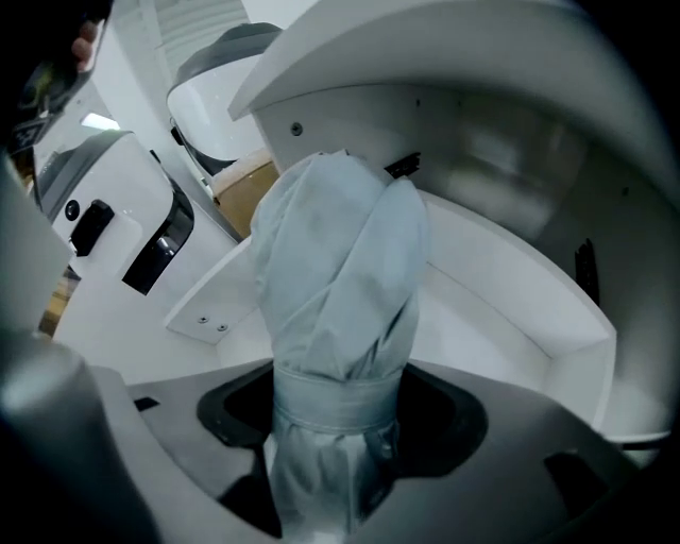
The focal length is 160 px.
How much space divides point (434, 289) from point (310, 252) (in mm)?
142

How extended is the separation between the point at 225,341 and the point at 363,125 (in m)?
0.338

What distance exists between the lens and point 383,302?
0.203ft

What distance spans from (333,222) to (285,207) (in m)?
0.022

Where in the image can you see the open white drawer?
(510, 309)

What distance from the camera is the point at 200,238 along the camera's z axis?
37.1cm

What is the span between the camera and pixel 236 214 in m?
0.220

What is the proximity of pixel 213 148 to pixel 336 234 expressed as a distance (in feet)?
1.765

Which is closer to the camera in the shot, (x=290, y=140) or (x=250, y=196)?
(x=290, y=140)

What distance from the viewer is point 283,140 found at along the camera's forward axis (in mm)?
127

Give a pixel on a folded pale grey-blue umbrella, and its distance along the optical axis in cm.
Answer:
[335,277], 6.1 cm

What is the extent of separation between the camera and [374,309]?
6.1cm

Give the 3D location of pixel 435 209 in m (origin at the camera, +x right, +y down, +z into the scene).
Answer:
(0.078, -0.054, 0.116)

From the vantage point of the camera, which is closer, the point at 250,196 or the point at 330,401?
the point at 330,401

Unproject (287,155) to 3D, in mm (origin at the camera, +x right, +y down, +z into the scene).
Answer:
(-55, -123, 138)

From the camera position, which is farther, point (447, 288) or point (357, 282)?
point (447, 288)

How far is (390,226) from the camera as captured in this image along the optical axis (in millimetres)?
63

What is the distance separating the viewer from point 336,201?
6.2 cm

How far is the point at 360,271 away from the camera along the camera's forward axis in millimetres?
61
